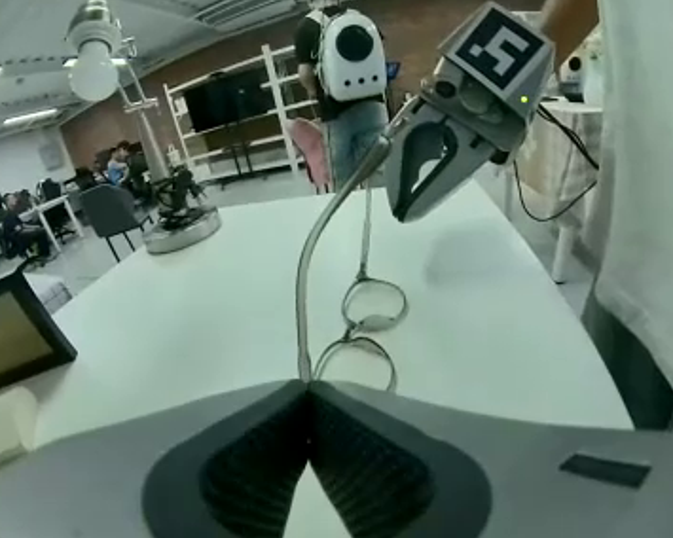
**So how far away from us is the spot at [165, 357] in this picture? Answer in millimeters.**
224 mm

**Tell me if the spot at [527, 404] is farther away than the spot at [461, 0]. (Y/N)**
N

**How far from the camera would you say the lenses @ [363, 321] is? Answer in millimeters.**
234 mm

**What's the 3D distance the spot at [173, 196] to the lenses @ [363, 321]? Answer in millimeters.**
399 mm

